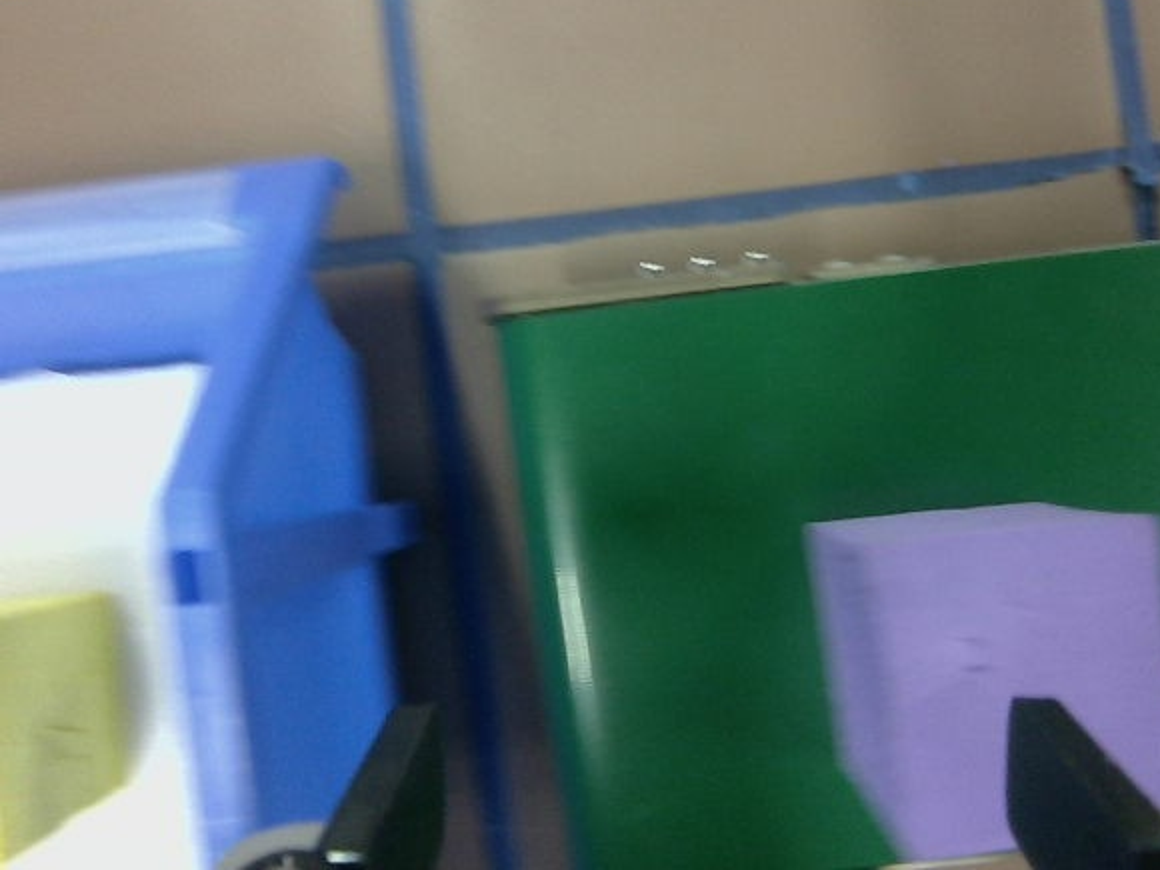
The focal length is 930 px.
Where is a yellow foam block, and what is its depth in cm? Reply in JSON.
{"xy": [65, 709], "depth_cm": 24.4}
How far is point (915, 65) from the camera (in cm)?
30.5
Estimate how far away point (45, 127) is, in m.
0.32
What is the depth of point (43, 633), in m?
0.24
